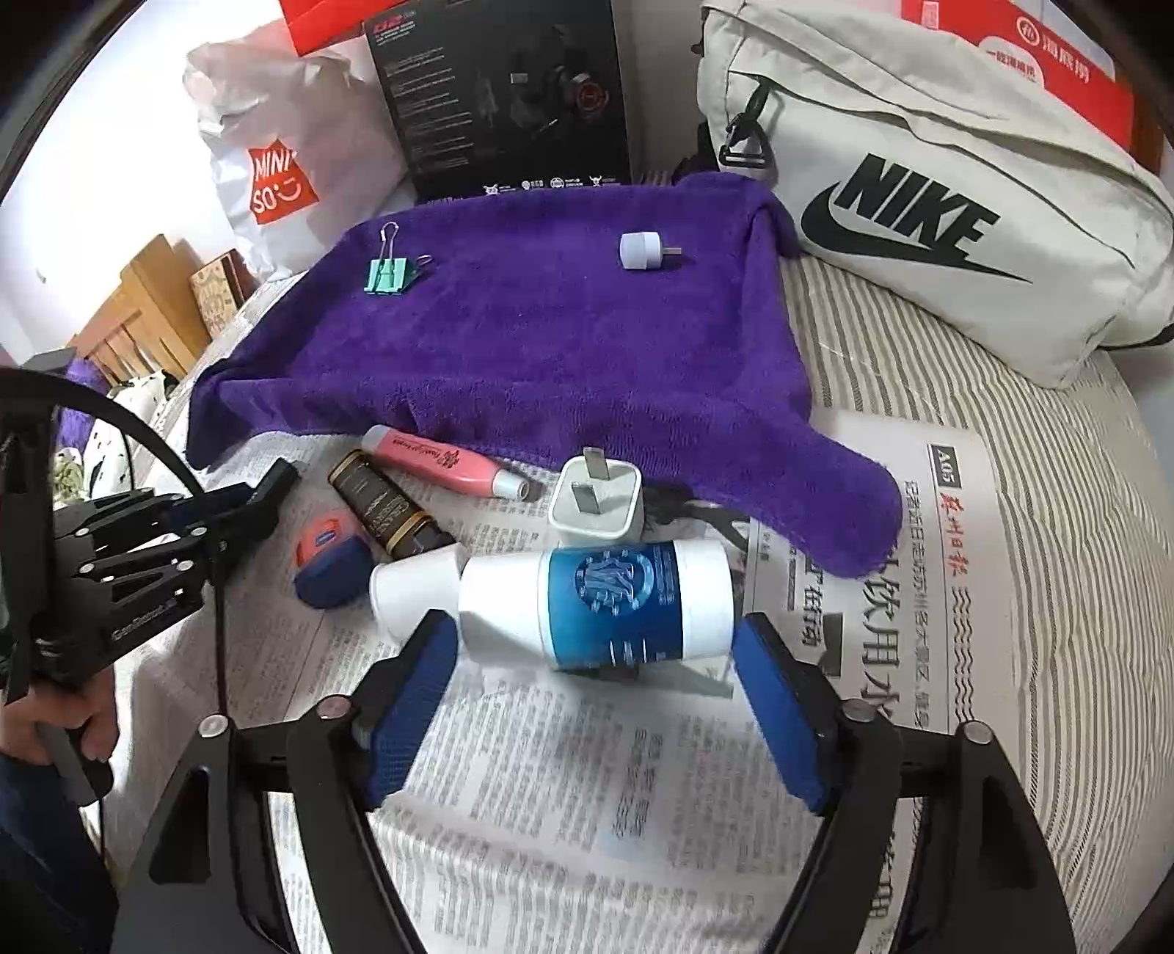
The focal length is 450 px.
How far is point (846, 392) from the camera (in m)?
0.183
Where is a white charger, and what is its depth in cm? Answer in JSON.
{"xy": [596, 508], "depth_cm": 13.6}
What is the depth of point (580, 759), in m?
0.121
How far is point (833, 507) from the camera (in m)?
0.131
